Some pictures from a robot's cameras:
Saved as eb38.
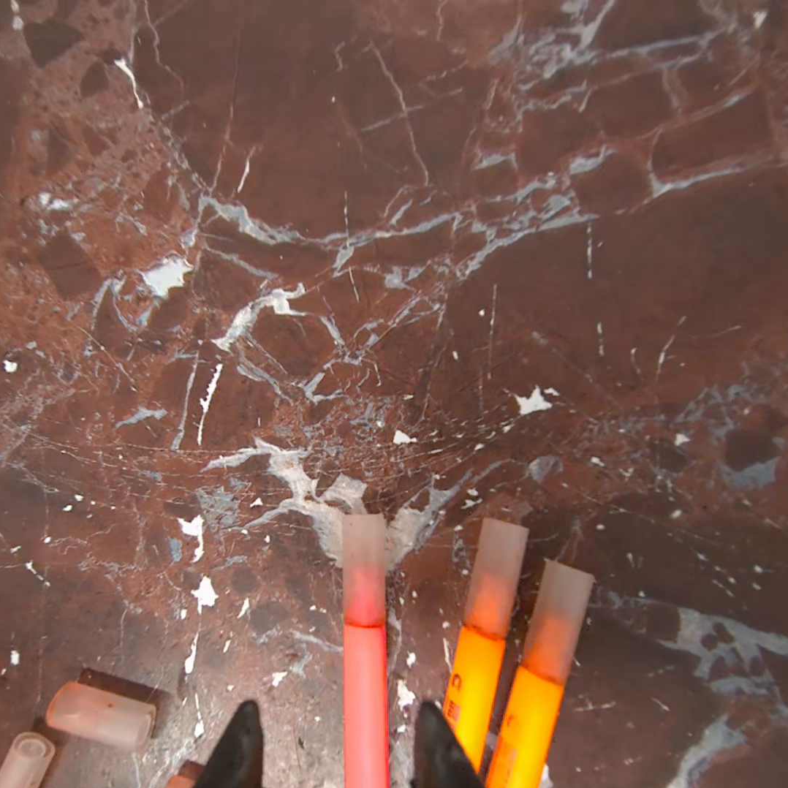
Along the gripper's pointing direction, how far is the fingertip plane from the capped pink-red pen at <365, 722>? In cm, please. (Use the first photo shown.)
4.6 centimetres
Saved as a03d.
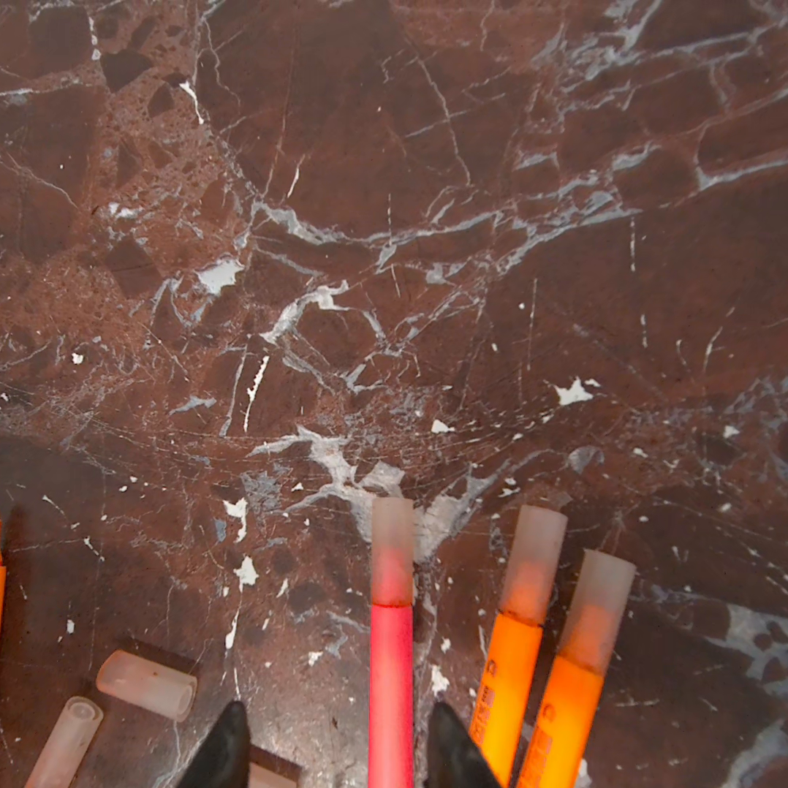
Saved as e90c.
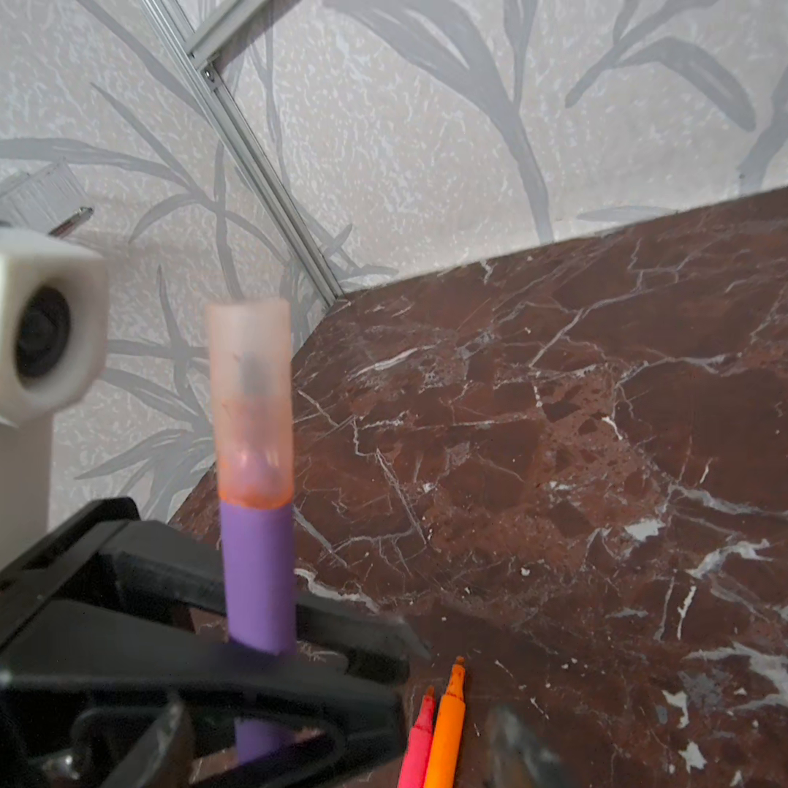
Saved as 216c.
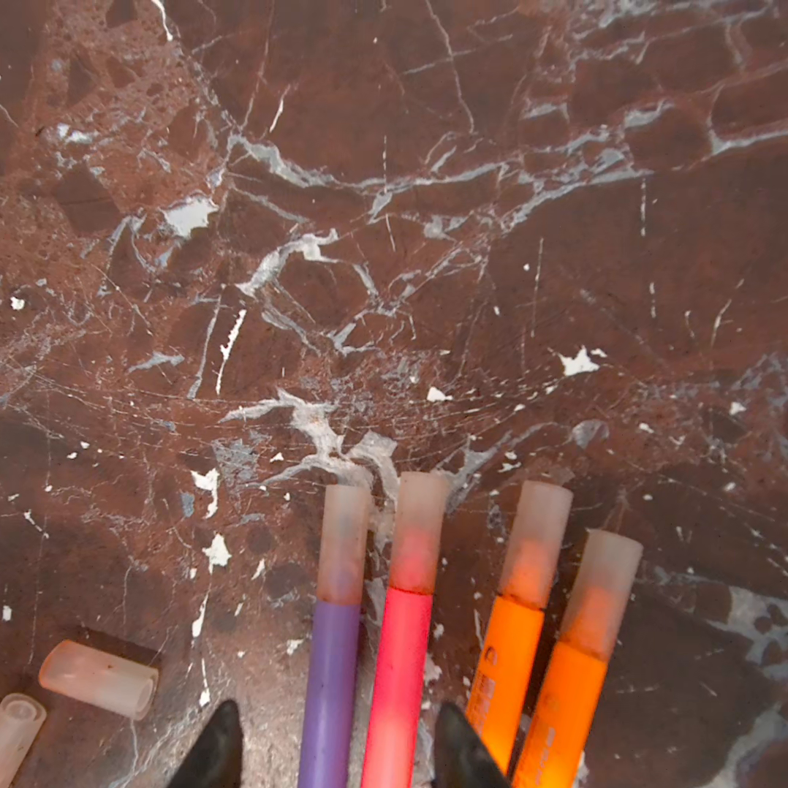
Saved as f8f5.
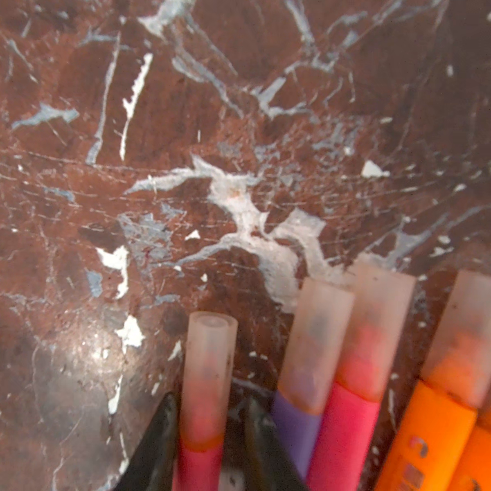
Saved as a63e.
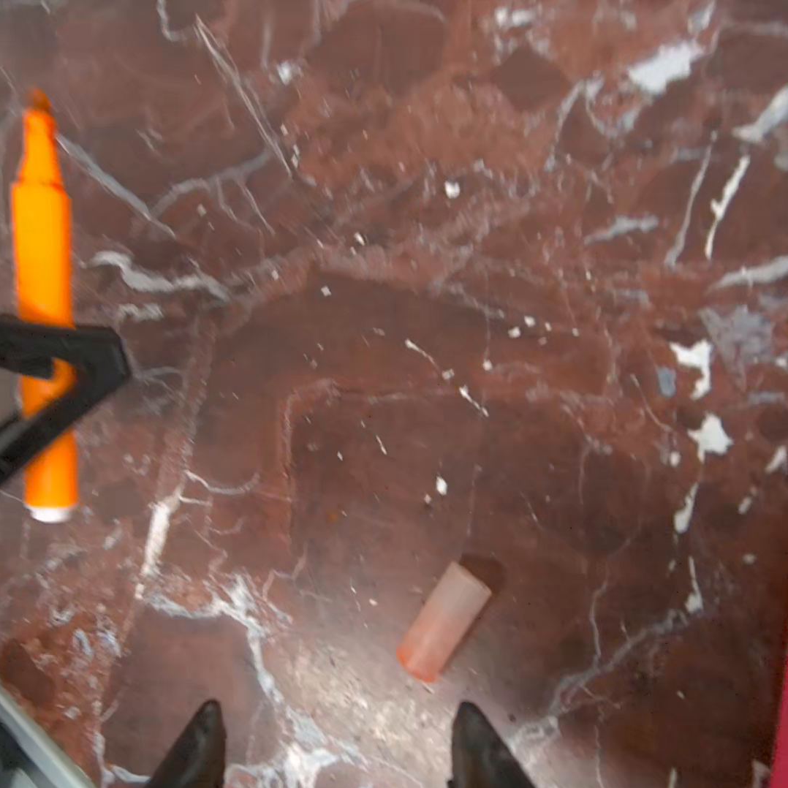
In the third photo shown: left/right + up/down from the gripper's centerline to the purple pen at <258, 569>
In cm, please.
Left 1.3 centimetres, then up 2.2 centimetres
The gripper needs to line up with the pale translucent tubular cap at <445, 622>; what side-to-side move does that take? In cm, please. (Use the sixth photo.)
Right 3.9 centimetres
